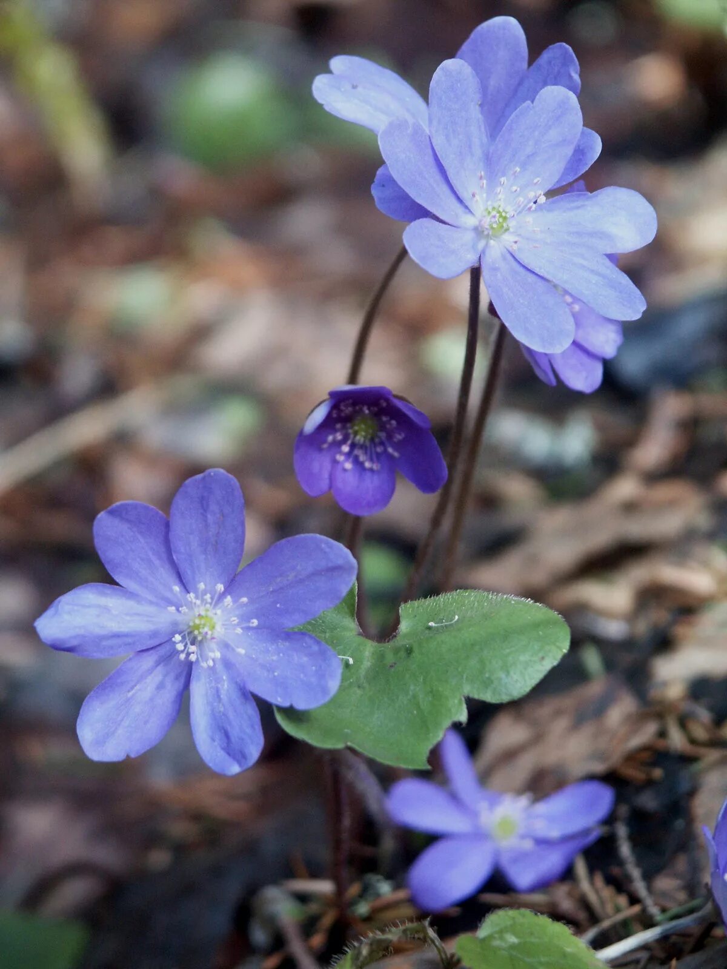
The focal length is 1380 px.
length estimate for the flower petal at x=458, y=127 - 0.5 in.
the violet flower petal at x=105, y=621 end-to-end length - 0.5 in.
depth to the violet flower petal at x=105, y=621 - 4.8 in.
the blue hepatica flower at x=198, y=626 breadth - 1.1 in.
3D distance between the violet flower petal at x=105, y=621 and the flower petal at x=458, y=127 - 2.2 in.
